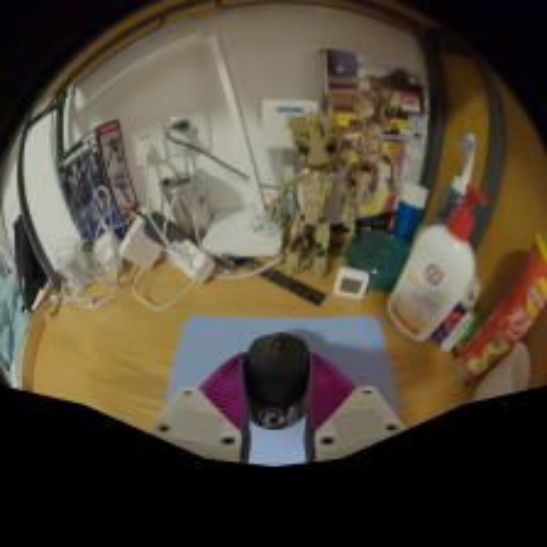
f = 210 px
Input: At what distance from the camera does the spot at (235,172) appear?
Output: 328 millimeters
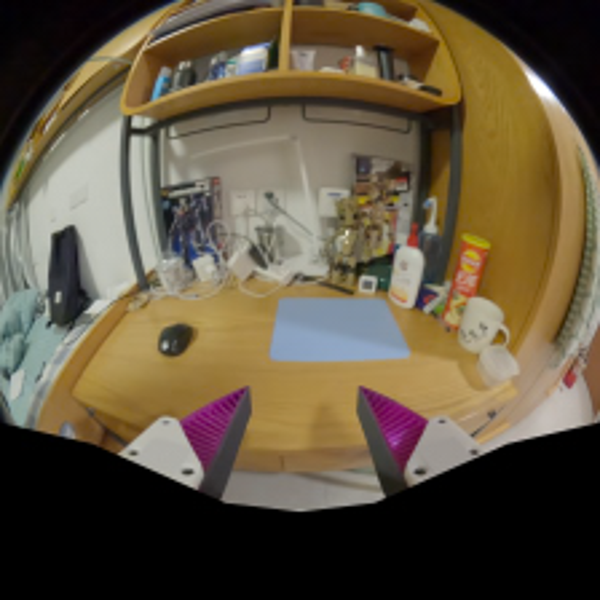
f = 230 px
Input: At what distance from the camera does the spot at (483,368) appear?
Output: 314 millimeters
